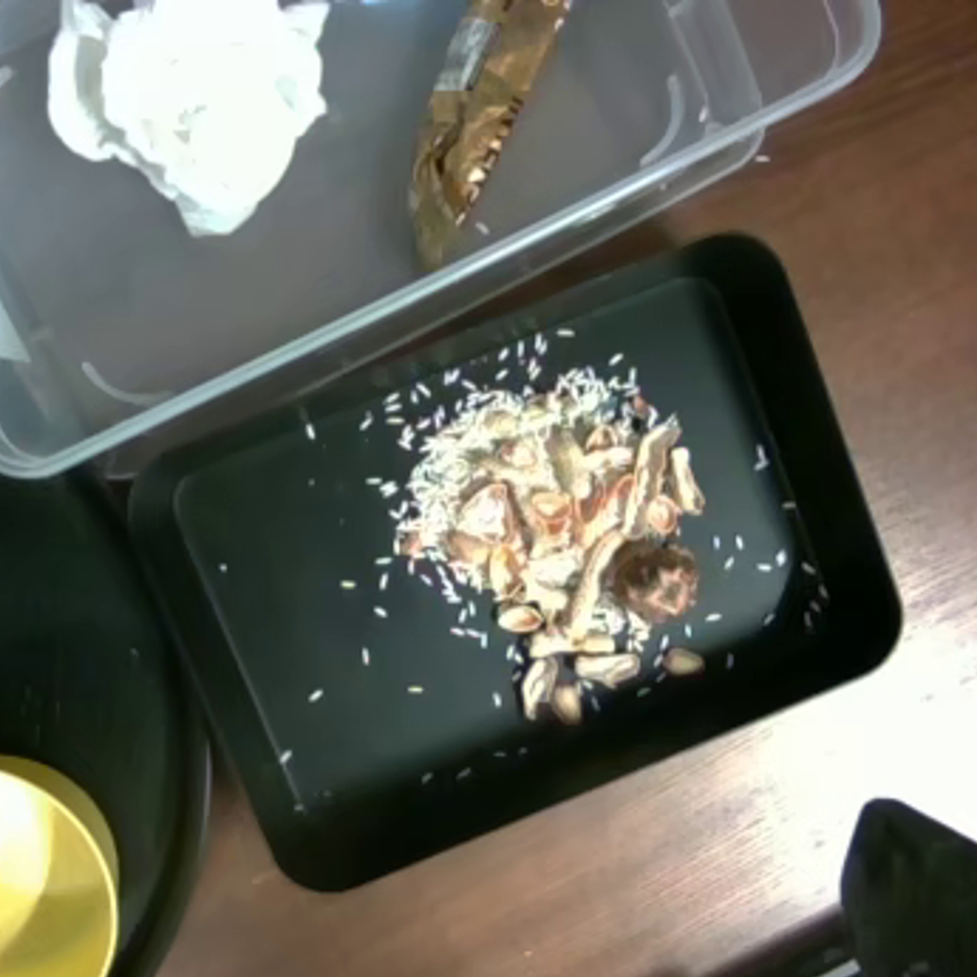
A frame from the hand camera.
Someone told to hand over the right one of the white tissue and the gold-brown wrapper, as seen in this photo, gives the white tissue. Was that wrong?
yes
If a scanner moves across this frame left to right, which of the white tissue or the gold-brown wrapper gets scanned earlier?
the white tissue
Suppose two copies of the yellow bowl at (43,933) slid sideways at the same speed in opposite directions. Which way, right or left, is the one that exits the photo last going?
right
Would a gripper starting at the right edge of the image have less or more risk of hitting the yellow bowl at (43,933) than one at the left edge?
less
